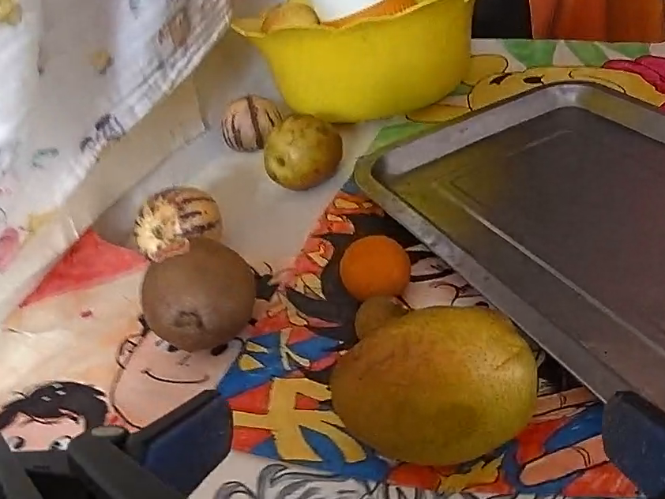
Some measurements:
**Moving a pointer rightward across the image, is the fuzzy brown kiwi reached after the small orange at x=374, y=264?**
No

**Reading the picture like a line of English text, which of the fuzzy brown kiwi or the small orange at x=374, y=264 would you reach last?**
The small orange

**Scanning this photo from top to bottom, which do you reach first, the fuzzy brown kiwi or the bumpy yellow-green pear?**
The fuzzy brown kiwi

